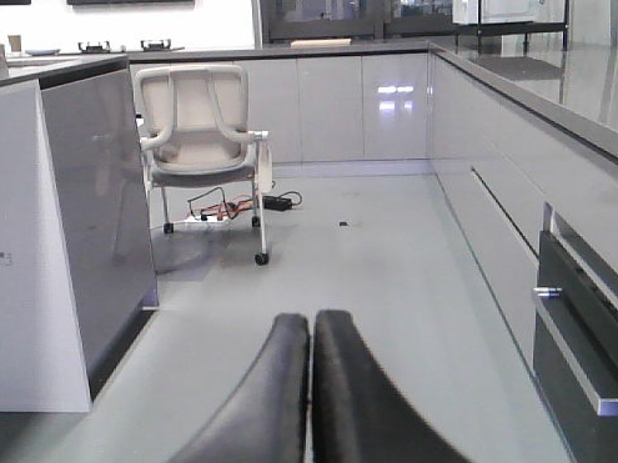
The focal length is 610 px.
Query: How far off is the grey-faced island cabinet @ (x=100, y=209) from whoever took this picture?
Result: 180.3cm
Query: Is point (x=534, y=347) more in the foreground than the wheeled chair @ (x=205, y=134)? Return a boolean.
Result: true
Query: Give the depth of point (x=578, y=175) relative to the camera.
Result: 114.4cm
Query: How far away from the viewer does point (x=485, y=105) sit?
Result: 198.3cm
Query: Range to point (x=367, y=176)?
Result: 387.3cm
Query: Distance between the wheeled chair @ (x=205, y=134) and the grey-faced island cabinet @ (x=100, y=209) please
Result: 77.6cm
